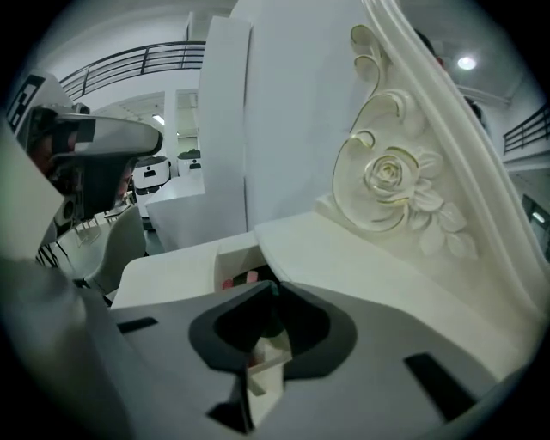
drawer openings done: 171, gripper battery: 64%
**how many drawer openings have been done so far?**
171 drawer openings have been done so far.

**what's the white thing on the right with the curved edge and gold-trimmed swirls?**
it's an ornate carved piece of white furniture.

**Distance of the surface at (365, 238) from the lens? In inches, please.**
6.3 inches

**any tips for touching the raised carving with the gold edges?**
go gently, don't scrape the trim

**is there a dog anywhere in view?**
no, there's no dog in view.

